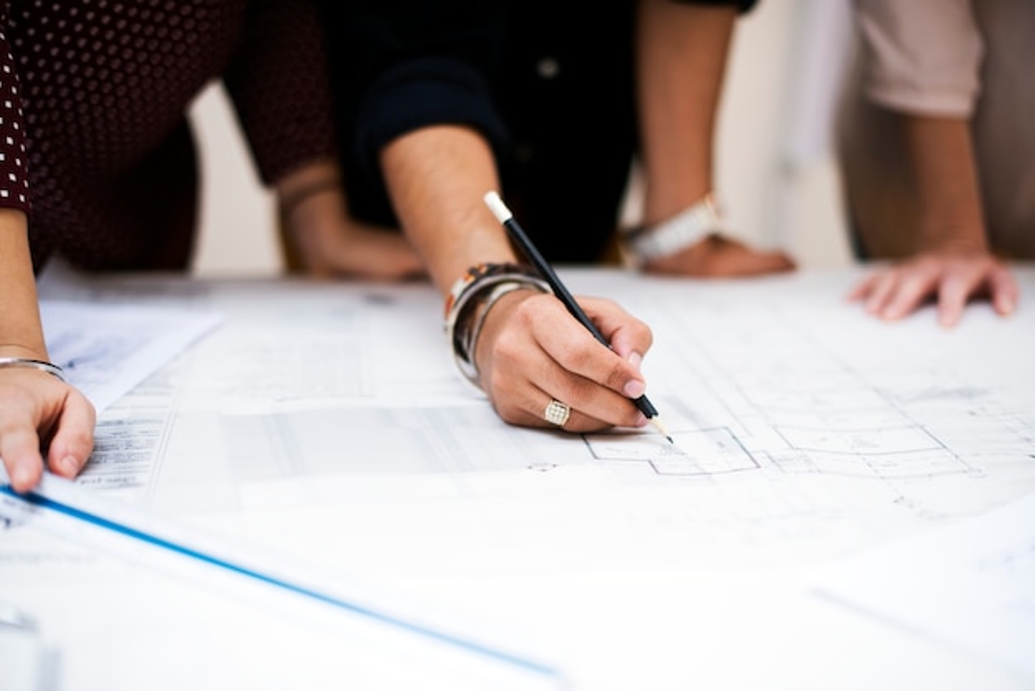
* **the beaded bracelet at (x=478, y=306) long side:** 0.061 m
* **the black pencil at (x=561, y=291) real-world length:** 0.160 m
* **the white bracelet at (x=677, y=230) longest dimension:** 0.069 m
